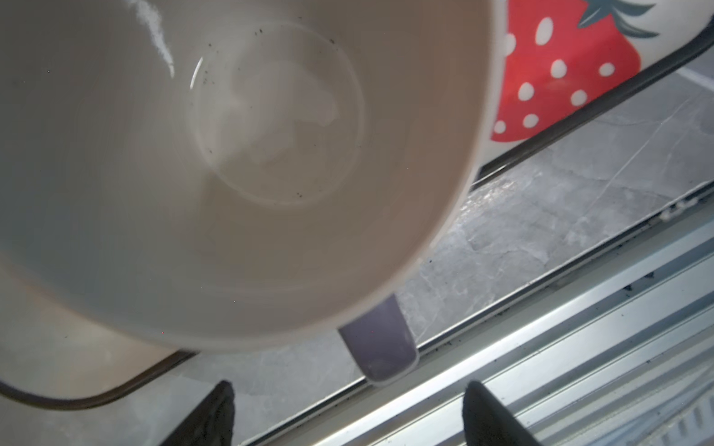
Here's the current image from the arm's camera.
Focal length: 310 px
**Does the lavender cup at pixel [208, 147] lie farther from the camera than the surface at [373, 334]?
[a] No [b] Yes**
[b] Yes

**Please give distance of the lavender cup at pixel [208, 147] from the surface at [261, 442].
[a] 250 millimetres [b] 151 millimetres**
[b] 151 millimetres

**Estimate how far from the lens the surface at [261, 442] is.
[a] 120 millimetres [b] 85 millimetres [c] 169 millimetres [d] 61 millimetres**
[c] 169 millimetres

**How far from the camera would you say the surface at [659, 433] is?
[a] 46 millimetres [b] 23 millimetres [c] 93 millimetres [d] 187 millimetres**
[d] 187 millimetres

